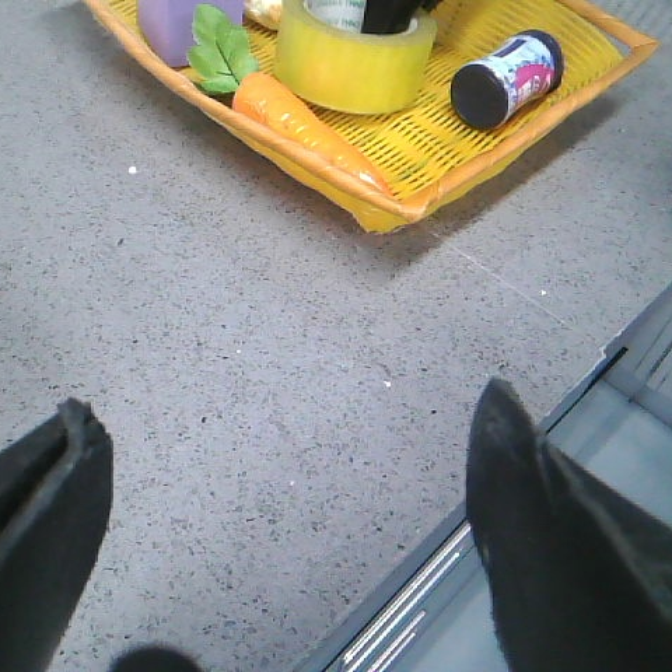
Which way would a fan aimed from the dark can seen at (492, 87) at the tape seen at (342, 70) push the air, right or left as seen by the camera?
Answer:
Left.
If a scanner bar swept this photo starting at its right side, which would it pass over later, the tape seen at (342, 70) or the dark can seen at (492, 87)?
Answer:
The tape.
